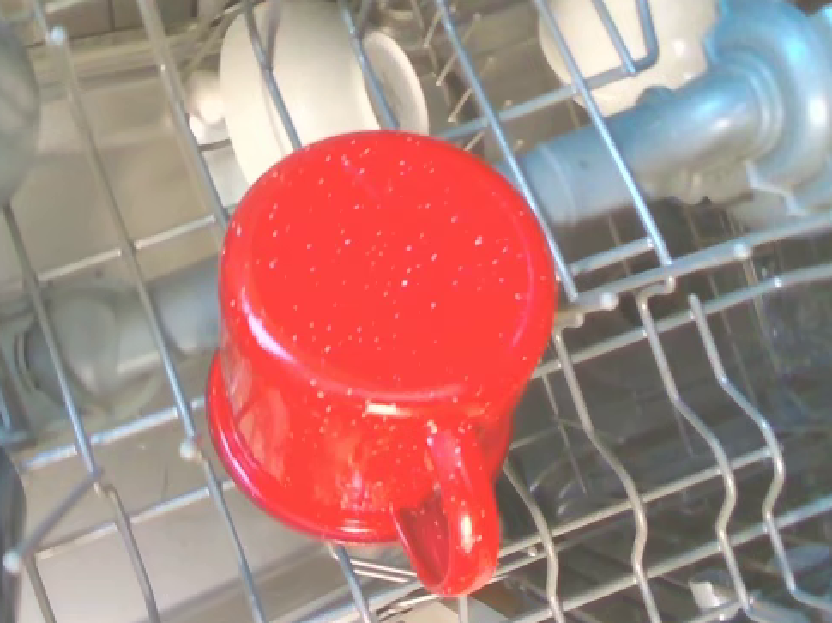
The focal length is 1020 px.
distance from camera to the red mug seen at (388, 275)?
9.2 inches
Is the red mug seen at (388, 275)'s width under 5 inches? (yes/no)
Yes
